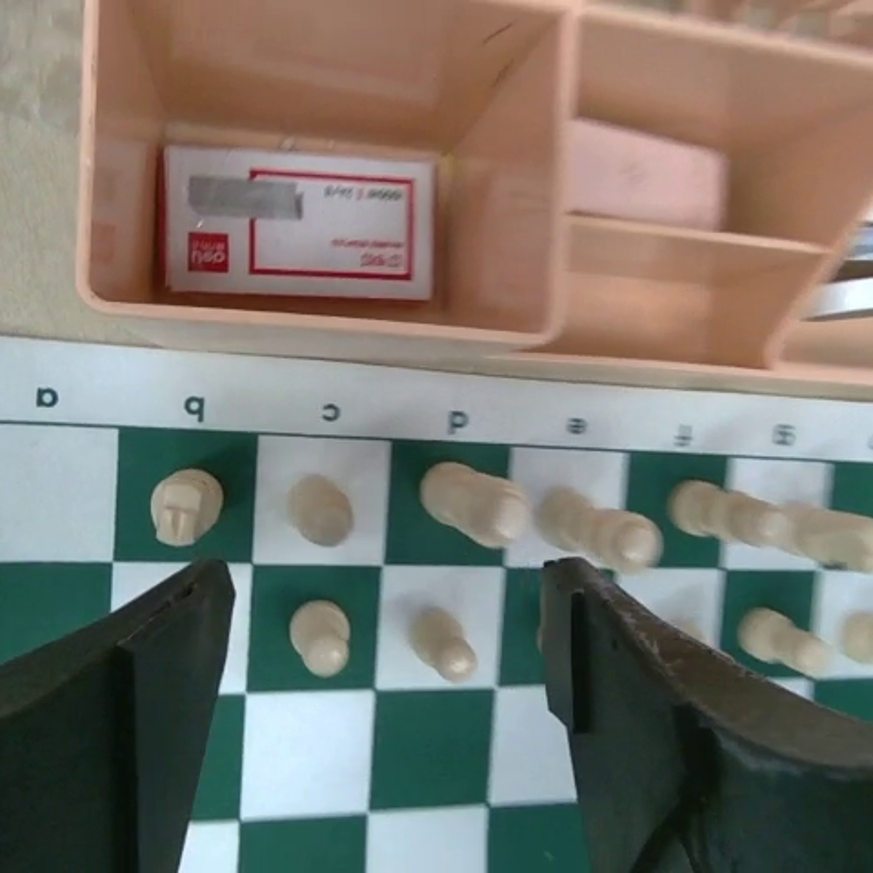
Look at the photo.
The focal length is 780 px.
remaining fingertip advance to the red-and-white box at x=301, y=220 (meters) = 0.097
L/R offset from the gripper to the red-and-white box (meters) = 0.027 to the left
